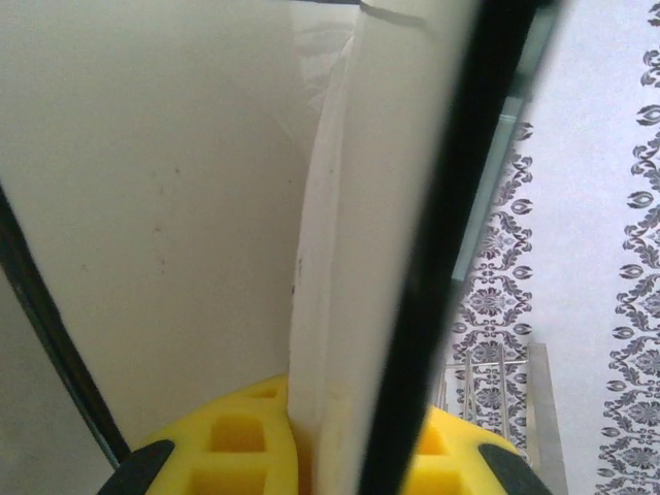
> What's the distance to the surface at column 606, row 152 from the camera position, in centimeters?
Roughly 28.1 centimeters from the viewpoint.
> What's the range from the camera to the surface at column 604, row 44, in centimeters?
Close to 25.5 centimeters.
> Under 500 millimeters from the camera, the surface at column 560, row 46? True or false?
true
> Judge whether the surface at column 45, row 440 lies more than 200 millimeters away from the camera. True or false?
false
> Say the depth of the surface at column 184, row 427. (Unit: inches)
Roughly 2.7 inches from the viewpoint.
